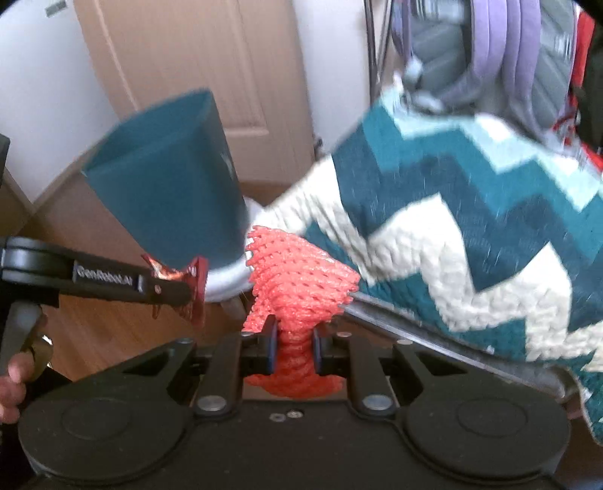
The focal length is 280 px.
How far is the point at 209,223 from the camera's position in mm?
437

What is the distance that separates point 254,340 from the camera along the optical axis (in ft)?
0.34

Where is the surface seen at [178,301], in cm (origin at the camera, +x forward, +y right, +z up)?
(17.4, -7.9, -3.0)

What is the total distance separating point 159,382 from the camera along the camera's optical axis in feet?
0.20

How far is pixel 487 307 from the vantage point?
25.6cm

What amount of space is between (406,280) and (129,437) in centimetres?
31.8

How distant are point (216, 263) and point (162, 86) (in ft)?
2.18

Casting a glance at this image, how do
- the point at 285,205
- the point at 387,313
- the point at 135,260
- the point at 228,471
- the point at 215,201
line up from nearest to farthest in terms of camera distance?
the point at 228,471
the point at 285,205
the point at 215,201
the point at 387,313
the point at 135,260

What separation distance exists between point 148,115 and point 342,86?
20.14 inches

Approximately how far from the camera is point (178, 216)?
1.320ft

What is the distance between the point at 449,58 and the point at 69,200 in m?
1.95

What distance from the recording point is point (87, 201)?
1.22 metres

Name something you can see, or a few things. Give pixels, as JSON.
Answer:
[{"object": "red foam net", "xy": [297, 279]}]

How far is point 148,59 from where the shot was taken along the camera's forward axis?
0.63 meters

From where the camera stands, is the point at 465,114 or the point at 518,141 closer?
the point at 518,141

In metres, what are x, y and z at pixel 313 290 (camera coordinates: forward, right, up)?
(0.136, 0.008, -0.017)

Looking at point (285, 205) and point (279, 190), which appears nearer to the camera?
point (285, 205)

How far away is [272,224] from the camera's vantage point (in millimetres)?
372
